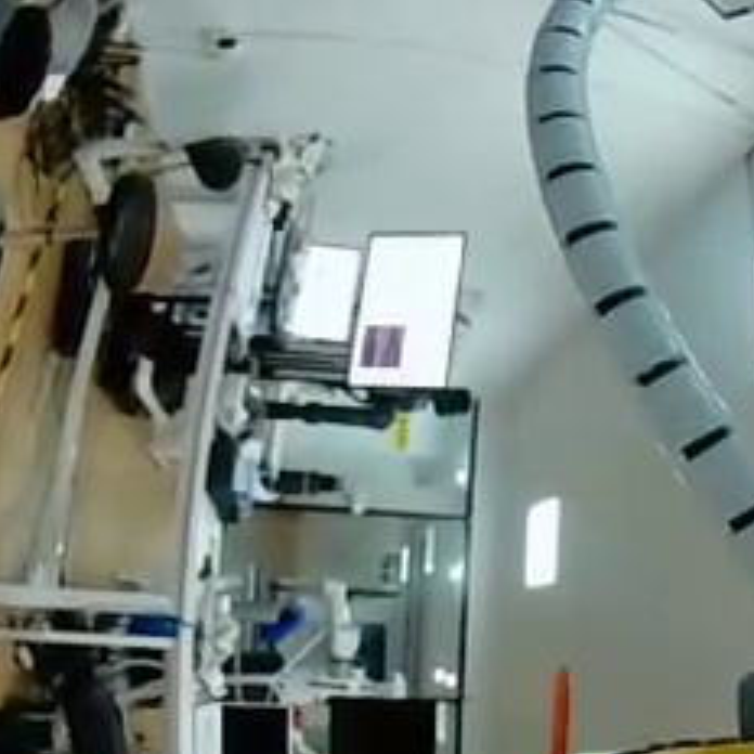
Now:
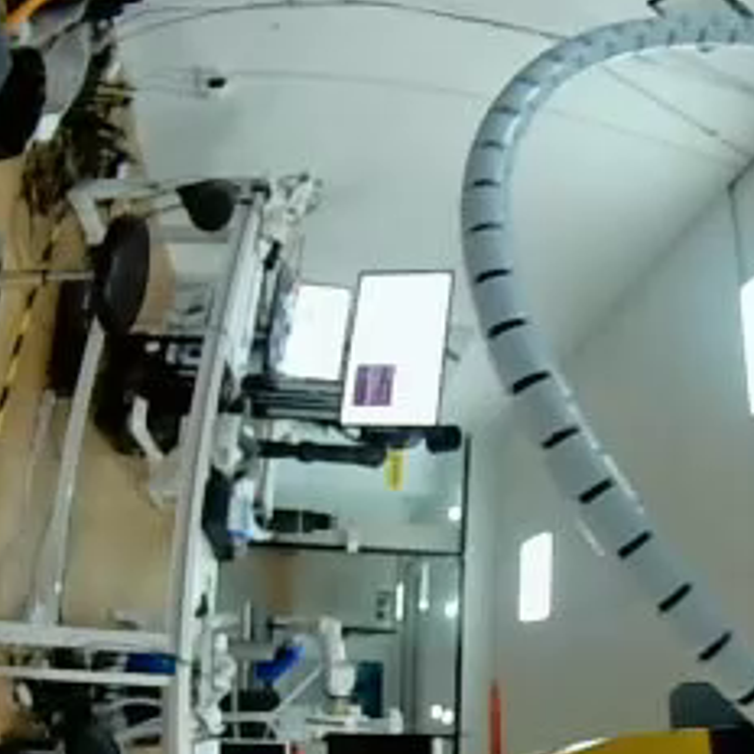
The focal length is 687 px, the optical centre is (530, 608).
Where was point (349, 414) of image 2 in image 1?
[357, 375]
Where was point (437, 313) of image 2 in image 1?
[447, 275]
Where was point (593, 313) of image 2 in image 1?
hidden
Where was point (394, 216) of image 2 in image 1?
[405, 178]
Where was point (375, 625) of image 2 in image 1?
[379, 588]
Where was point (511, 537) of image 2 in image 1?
[519, 502]
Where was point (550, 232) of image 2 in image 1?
hidden
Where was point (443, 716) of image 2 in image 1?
[446, 680]
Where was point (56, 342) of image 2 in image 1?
[60, 303]
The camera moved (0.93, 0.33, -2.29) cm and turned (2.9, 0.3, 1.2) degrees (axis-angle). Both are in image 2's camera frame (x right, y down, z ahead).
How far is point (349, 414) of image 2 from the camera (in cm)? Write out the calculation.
Same point in image 1: (357, 375)
Lens distortion: too large to triangulate
Depth: about 227.8 cm
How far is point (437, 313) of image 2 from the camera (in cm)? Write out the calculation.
Same point in image 1: (447, 275)
Lens distortion: too large to triangulate
Depth: about 229.5 cm
